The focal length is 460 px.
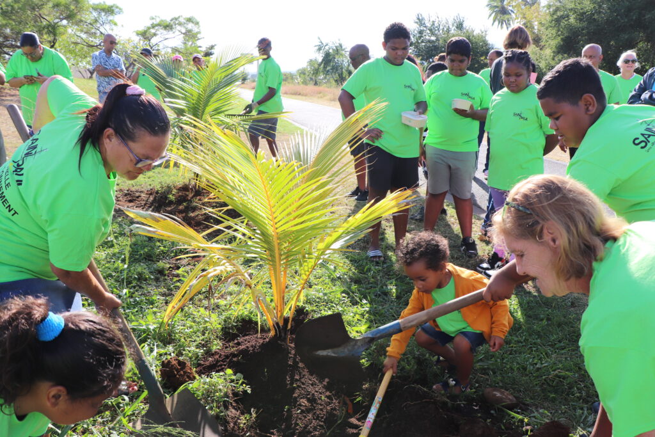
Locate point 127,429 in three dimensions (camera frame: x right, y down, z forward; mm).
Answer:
(-1023, 1077, 2338)

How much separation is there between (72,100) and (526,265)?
2.64m

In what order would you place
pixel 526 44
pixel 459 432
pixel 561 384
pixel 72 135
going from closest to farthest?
pixel 72 135, pixel 459 432, pixel 561 384, pixel 526 44

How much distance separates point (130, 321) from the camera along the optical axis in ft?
10.6

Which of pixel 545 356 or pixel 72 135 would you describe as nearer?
pixel 72 135

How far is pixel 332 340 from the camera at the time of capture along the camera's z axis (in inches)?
112

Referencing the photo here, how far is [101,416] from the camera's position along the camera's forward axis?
2.44 meters

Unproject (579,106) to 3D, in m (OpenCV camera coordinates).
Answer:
(1.20, -0.53, 2.18)

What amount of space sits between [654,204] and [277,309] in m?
2.11

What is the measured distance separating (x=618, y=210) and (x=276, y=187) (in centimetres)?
174

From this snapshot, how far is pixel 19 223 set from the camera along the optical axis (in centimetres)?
208

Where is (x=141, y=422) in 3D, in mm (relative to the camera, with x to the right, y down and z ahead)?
(-972, 1067, 2389)

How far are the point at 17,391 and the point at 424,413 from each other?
1.96 meters

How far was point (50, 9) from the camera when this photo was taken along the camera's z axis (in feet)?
83.4

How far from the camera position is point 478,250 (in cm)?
486

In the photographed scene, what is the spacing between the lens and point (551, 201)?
136 centimetres

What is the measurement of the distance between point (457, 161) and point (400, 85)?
95 cm

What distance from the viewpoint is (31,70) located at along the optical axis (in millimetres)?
5605

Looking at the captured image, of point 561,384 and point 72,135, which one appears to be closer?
point 72,135

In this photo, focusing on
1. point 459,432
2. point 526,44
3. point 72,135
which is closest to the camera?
point 72,135

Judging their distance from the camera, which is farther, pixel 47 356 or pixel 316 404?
pixel 316 404

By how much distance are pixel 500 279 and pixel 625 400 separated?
1208 millimetres

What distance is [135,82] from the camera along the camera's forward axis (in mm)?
8023
